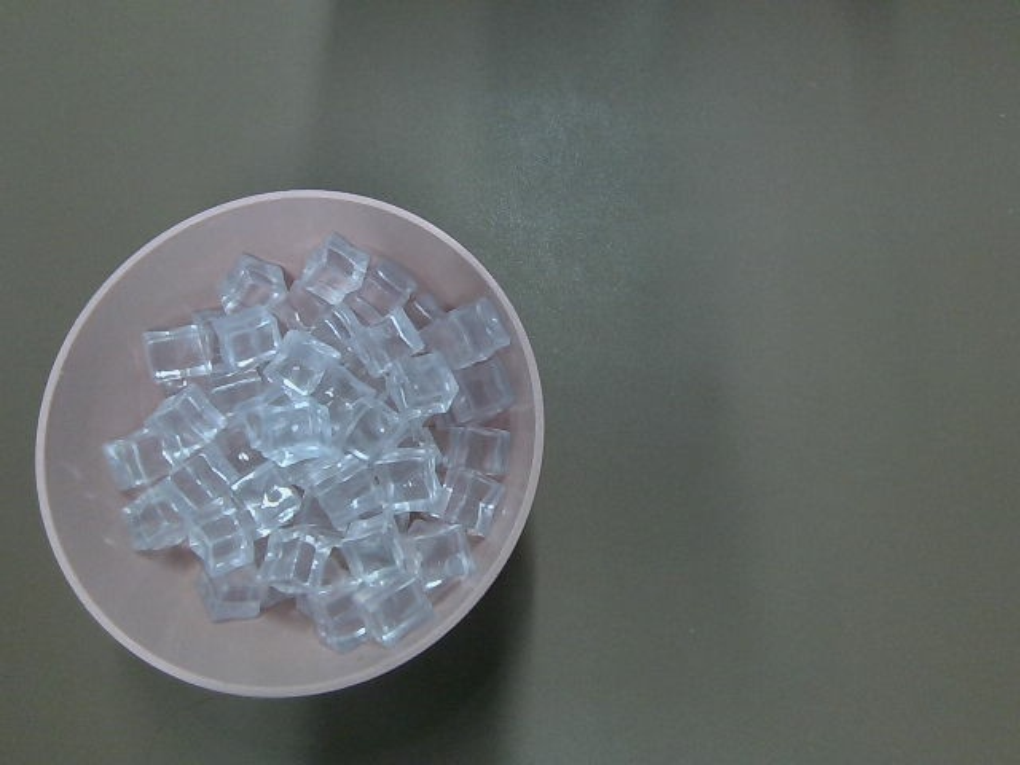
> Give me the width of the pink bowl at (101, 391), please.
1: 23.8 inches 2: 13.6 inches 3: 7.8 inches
3
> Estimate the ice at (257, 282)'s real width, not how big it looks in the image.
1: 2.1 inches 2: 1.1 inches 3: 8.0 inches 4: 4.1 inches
2
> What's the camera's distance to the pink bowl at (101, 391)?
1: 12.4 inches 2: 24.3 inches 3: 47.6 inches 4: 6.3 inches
1
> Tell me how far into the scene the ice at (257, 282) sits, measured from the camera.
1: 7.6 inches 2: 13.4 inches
2
